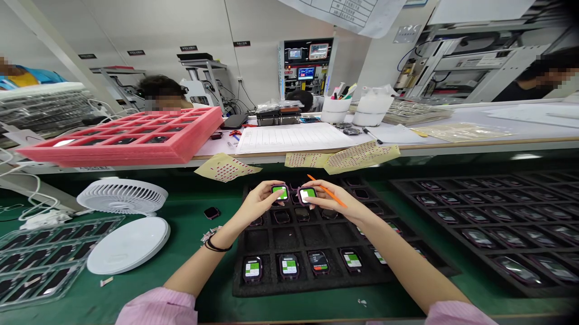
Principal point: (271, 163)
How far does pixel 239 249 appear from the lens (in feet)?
1.086

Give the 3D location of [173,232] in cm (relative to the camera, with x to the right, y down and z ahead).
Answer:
(-28.4, 26.6, 41.8)

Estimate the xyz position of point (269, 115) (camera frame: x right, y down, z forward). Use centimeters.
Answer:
(-0.7, -23.5, 52.5)

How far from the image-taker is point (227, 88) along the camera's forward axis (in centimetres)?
278.8

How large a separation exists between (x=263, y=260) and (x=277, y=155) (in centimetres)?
32.1

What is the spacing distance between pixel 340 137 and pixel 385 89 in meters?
0.205

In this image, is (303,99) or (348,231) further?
(303,99)

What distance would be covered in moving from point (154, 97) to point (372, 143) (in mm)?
1283

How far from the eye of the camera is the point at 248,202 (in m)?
0.273

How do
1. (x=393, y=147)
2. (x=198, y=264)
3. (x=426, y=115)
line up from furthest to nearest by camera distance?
1. (x=426, y=115)
2. (x=393, y=147)
3. (x=198, y=264)

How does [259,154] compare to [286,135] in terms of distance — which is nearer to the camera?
[259,154]

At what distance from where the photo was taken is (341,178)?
0.529 meters

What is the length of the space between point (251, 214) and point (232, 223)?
3.9cm

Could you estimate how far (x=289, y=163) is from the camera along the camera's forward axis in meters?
0.392

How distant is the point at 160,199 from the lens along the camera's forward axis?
1.296 feet

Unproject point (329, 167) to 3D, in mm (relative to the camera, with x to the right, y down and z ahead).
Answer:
(167, 15, 410)

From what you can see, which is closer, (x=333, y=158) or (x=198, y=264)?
(x=198, y=264)

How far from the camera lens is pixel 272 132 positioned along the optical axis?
0.459m

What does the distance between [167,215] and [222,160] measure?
321 mm

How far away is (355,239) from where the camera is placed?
1.154 ft

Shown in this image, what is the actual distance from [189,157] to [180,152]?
0.047m

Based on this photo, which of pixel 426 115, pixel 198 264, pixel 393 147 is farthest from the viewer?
pixel 426 115

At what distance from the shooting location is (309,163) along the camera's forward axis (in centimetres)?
39.6
